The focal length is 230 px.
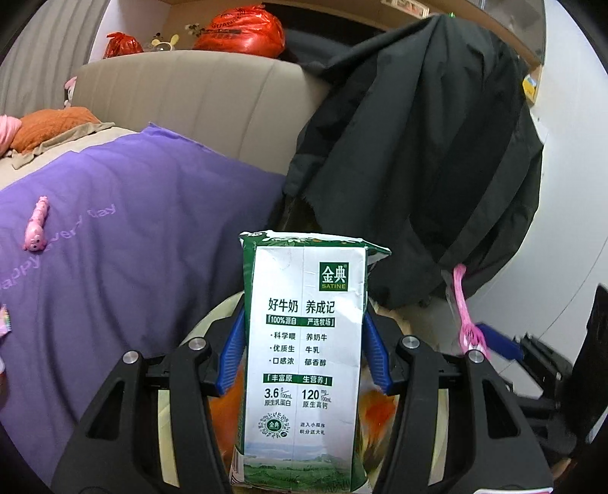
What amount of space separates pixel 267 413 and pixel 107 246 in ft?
0.94

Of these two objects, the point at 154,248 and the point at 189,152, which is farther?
the point at 189,152

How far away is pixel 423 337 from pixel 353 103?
3.514 ft

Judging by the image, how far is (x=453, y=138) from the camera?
0.34 m

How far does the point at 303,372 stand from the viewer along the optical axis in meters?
0.09

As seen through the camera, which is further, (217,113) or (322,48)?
(322,48)

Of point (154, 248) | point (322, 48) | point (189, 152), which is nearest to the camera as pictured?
point (154, 248)

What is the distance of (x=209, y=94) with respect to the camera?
58.1 centimetres

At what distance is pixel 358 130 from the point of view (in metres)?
0.44

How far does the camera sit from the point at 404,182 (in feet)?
1.46

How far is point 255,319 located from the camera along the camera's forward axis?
97mm

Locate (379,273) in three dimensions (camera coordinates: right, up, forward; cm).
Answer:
(17.1, -6.5, 48.3)

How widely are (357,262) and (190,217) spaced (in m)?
0.30

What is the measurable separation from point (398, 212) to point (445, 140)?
18.5cm

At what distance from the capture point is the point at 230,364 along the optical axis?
7.5cm

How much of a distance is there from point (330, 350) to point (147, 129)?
2.976 feet

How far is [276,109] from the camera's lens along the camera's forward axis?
22.66 inches

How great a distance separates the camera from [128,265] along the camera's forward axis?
0.723 feet

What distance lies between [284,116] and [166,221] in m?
0.45

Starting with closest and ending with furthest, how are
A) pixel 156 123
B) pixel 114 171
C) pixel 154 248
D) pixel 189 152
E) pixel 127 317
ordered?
pixel 127 317, pixel 154 248, pixel 114 171, pixel 189 152, pixel 156 123

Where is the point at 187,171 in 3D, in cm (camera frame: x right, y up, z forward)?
(-24.9, 15.7, 45.5)

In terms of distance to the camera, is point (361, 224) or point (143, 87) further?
point (143, 87)

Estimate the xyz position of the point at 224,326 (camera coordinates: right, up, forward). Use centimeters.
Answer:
(-3.1, -3.4, 8.8)
